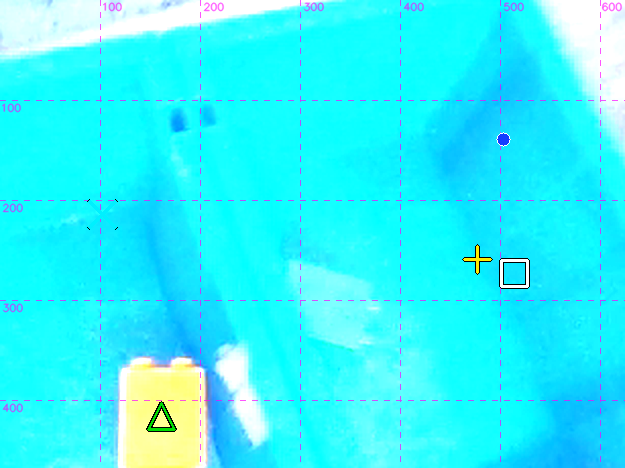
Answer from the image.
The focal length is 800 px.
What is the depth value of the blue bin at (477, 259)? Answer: 394 millimeters
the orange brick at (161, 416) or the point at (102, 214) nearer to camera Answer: The orange brick at (161, 416)
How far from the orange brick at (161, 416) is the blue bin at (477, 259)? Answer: 175 millimeters
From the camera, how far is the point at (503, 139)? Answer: 347 millimeters
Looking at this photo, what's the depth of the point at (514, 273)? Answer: 371 millimeters
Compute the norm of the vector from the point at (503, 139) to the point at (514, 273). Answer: 65 millimeters
